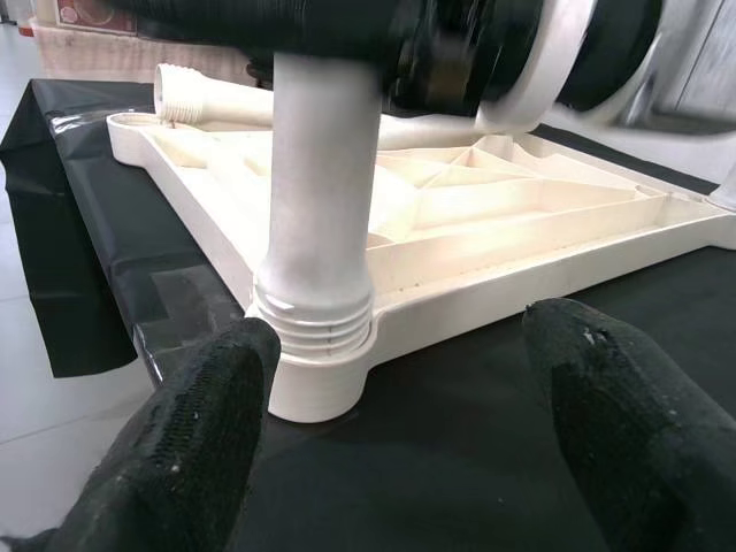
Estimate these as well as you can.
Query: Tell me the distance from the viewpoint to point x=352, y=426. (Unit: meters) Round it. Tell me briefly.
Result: The estimated depth of point x=352, y=426 from the camera is 0.20 meters.
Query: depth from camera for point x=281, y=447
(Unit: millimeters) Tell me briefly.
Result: From where the picture was taken, point x=281, y=447 is about 184 millimeters away.
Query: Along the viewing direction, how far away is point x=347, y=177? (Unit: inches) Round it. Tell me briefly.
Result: Point x=347, y=177 sits 6 inches from the camera.
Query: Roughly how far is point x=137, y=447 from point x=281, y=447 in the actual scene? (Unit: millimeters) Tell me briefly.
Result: From point x=137, y=447 to point x=281, y=447 it is 132 millimeters.
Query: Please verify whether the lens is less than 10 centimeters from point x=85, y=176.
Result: no
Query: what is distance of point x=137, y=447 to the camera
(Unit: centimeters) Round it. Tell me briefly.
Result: The distance from the camera to point x=137, y=447 is 6 centimeters.
